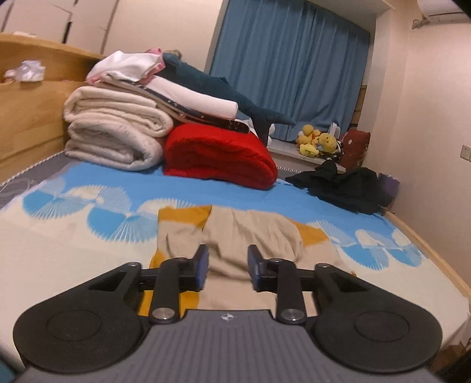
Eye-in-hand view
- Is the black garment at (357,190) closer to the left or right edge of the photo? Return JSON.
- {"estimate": "right"}
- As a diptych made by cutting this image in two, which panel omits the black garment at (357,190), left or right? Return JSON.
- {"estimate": "left"}
